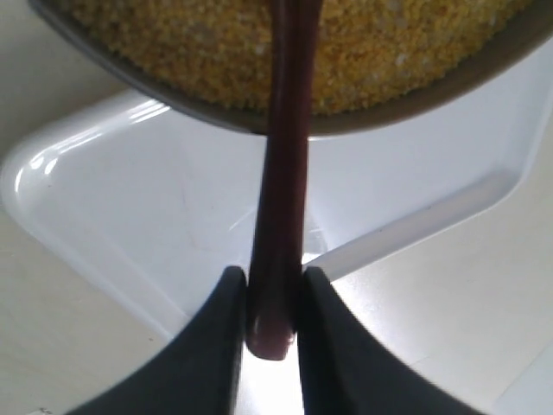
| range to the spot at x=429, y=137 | 239 millimeters. |
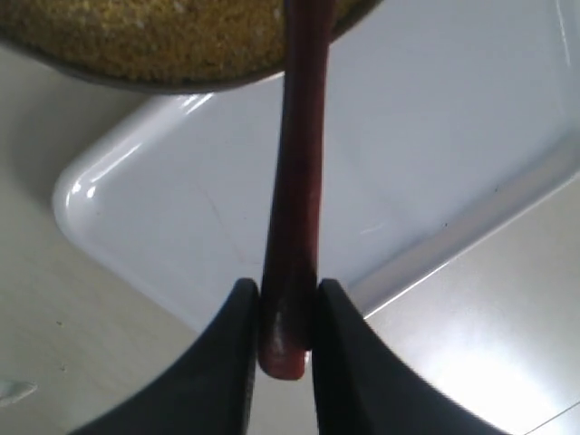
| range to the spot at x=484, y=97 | 243 millimeters. |
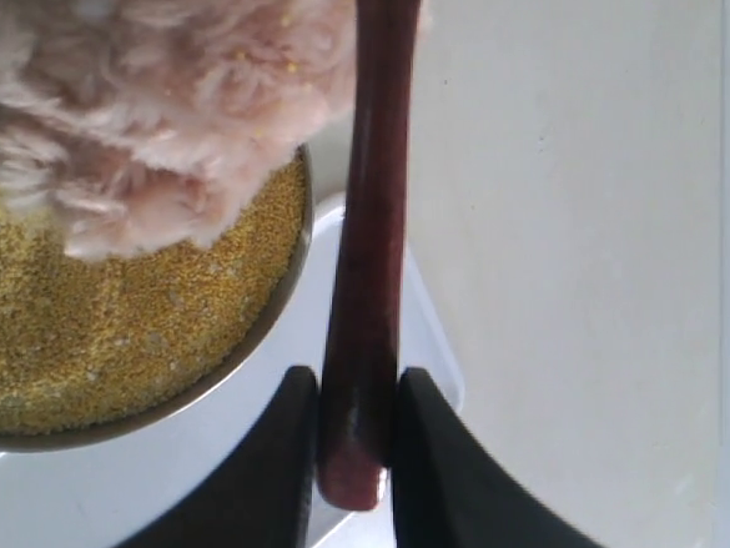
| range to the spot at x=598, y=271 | 455 millimeters. |
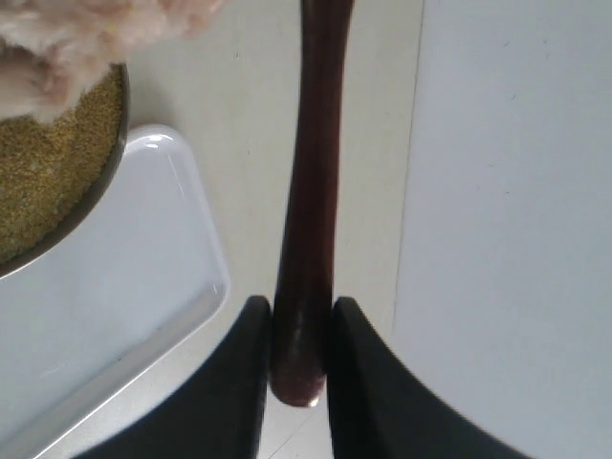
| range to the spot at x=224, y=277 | 404 millimeters. |
